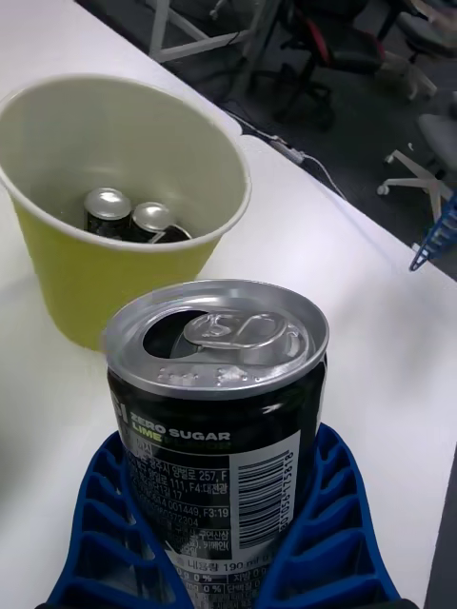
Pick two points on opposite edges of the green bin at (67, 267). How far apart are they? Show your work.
True size: about 20.2 cm
Opposite edges: (22, 232), (241, 153)
Size in the image = sqrt((241 - 22)^2 + (232 - 153)^2) = 233 px
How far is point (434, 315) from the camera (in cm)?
66.6
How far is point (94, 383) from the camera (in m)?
0.420
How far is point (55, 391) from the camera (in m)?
0.403
